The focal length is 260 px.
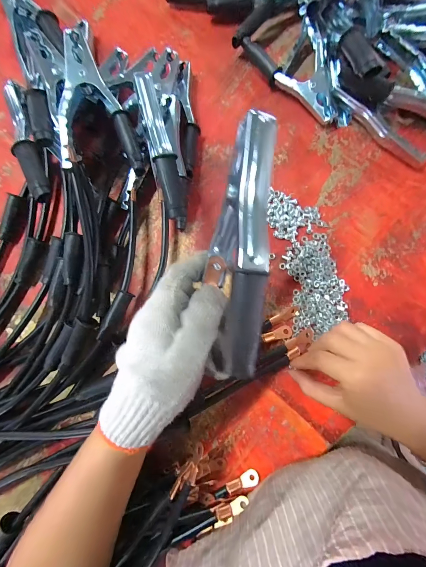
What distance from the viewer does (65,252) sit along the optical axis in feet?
0.985

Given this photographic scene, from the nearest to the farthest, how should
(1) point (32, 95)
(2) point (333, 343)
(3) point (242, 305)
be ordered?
(3) point (242, 305) < (2) point (333, 343) < (1) point (32, 95)

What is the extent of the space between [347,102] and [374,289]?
228 mm

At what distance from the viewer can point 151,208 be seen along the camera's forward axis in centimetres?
33.6

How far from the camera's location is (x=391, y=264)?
1.014ft

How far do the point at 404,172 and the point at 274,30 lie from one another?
258 mm

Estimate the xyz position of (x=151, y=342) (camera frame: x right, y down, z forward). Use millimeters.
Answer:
(-41, 40, 171)

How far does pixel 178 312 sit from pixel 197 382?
50 millimetres

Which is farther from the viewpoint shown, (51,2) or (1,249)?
(51,2)

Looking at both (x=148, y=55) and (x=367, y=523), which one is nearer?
(x=367, y=523)

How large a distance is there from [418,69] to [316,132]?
0.402 feet

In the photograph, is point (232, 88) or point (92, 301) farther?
point (232, 88)

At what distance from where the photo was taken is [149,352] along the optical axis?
6.65 inches

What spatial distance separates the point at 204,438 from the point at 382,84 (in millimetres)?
451

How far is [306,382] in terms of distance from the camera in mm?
270

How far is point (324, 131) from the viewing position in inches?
12.92

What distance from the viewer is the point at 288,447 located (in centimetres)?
29.7

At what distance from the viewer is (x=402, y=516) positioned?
14.3 centimetres

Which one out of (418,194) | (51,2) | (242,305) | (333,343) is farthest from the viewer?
(51,2)

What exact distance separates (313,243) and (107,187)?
264 millimetres

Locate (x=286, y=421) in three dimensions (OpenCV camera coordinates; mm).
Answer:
(86, 162, 300)

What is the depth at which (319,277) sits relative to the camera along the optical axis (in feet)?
1.000

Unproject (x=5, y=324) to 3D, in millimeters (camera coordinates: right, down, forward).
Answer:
(-270, 54, 334)
